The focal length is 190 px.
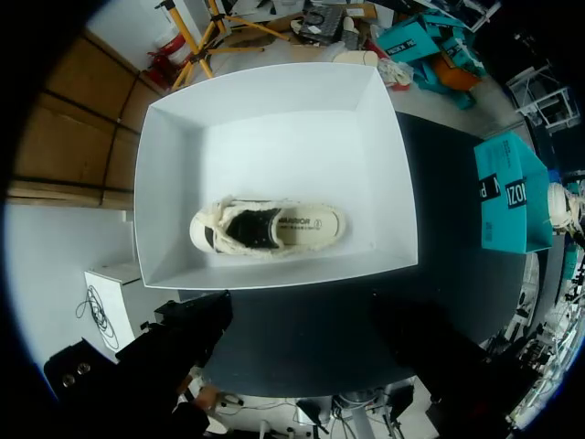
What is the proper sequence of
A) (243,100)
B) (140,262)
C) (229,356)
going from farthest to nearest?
(229,356) → (243,100) → (140,262)

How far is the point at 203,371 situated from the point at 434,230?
0.65 m

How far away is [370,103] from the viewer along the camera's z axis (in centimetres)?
25.9

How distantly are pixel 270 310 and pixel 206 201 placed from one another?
243mm

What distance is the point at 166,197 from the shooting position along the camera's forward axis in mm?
277

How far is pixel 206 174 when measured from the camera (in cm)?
33.6

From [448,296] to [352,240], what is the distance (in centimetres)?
30.5

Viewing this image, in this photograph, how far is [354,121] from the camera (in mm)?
342

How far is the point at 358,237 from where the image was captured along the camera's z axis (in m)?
0.34

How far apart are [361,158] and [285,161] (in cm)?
14.5

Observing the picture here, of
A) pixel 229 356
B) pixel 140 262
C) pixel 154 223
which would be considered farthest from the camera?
pixel 229 356

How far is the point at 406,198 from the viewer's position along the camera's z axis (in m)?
0.22

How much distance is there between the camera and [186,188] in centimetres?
33.5

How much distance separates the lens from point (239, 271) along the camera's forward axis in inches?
11.57

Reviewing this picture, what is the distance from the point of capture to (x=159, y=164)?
0.25 meters

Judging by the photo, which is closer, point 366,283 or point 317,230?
point 317,230

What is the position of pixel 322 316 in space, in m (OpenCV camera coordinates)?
(0.037, 0.173, 0.347)

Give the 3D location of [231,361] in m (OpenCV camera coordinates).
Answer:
(-0.164, 0.308, 0.345)

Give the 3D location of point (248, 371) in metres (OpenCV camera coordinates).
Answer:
(-0.128, 0.336, 0.346)

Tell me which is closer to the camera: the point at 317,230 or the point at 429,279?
the point at 317,230

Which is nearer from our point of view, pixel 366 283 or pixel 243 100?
pixel 243 100

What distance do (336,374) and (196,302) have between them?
42.8 cm

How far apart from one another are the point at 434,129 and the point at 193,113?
536 millimetres
